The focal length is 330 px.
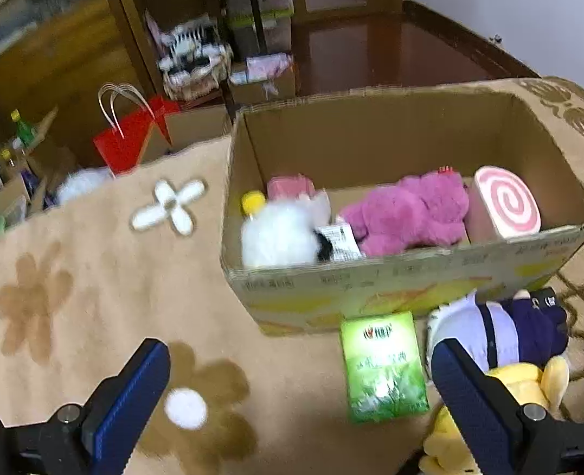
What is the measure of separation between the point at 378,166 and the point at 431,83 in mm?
1233

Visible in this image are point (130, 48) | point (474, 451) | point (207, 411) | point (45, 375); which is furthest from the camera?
point (130, 48)

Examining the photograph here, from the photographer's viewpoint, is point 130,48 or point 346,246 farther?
point 130,48

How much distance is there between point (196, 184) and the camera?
0.361m

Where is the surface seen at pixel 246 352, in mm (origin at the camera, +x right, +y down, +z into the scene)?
(-36, 90, 251)

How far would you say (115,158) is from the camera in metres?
0.739

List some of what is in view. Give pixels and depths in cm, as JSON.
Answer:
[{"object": "purple plush", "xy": [512, 328], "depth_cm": 18.1}, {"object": "small pink plush", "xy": [289, 187], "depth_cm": 29.3}, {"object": "red bag", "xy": [132, 138], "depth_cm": 72.1}, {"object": "white plush", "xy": [276, 235], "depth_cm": 20.6}, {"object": "yellow plush", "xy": [533, 376], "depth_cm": 14.6}, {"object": "magenta plush", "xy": [408, 214], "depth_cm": 25.1}]

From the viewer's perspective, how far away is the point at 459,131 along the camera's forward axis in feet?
0.855

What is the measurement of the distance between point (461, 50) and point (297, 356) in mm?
1847

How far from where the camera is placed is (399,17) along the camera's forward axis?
5.623ft

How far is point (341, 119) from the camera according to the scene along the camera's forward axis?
0.255m

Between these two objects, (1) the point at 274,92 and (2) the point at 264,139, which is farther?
(1) the point at 274,92

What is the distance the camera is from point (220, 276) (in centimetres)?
29.4

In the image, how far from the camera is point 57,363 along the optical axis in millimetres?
256

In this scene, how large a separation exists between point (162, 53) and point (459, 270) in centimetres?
130.0

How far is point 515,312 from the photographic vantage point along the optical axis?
0.191 metres

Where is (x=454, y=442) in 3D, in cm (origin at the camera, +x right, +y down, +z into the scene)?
(9.6, 12.1, 15.4)

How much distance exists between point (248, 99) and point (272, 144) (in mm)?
952
